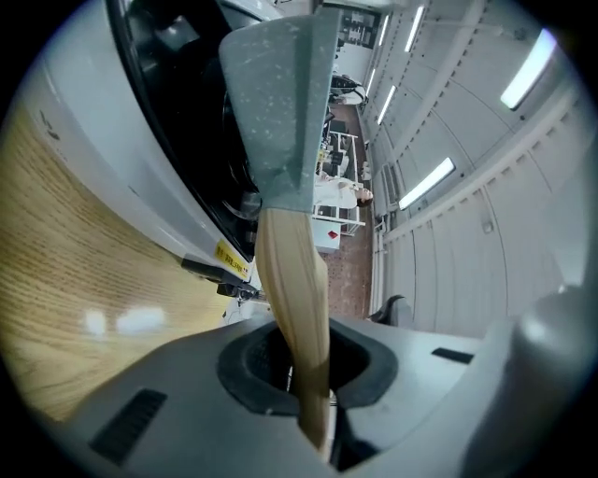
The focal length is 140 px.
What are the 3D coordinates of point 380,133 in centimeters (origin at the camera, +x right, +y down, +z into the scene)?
(240.4, -323.0, 329.5)

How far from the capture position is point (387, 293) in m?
2.660

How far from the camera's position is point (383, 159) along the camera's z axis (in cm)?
321.8

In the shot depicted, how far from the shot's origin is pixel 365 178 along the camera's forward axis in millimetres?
2924

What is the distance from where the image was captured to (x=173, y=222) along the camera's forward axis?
92mm

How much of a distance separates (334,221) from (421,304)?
6.683 ft

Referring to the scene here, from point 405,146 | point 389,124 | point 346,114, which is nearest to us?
point 405,146

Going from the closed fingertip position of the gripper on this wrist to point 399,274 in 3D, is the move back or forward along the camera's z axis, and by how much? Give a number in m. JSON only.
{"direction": "forward", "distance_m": 2.289}

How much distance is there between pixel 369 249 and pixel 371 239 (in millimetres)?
258

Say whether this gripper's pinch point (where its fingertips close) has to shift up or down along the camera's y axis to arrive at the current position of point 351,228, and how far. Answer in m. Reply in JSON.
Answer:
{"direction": "up", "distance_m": 0.299}

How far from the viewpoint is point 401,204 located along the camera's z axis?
2.061 m

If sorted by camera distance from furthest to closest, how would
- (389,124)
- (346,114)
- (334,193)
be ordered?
(346,114)
(389,124)
(334,193)

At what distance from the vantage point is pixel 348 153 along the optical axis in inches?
130.34

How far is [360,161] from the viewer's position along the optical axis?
3.393 metres

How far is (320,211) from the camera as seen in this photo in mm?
2663

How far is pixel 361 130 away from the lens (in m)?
3.927

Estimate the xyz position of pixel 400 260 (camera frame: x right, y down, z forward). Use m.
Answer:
(1.981, 0.397, 2.454)

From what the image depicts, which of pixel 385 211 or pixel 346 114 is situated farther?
pixel 346 114

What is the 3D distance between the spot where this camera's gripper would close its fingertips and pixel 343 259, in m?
2.979

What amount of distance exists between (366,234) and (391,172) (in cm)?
161.4

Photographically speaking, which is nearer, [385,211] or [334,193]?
[334,193]

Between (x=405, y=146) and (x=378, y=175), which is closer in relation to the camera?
(x=405, y=146)

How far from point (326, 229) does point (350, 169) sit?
1.815 metres

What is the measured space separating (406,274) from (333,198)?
2021mm

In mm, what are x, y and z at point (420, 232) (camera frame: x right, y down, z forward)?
(2057, -125, 2008)

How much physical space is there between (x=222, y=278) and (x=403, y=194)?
333.6cm

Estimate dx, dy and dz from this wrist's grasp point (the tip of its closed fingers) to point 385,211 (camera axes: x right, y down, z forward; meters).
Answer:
(1.820, -0.675, 2.640)
